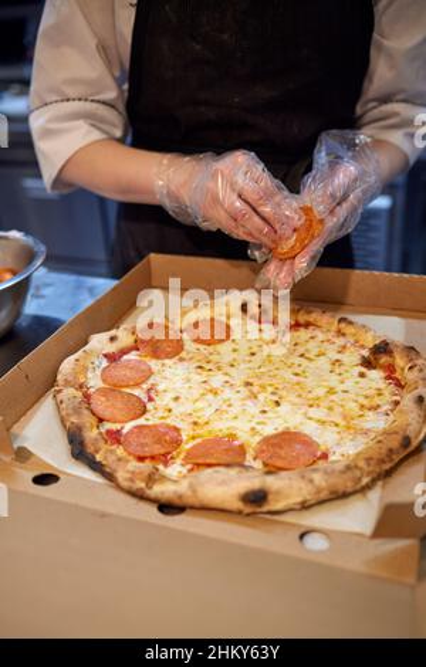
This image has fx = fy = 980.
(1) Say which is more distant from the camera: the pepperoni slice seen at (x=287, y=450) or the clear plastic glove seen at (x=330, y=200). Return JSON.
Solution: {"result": "clear plastic glove"}
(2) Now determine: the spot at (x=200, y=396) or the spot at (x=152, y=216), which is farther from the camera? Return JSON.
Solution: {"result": "spot at (x=152, y=216)"}
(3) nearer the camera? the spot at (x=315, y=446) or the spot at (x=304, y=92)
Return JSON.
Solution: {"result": "spot at (x=315, y=446)"}
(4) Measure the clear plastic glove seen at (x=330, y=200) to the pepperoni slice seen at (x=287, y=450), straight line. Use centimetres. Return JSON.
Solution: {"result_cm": 27.7}
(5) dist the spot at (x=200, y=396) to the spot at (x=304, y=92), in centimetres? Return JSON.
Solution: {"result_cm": 35.8}
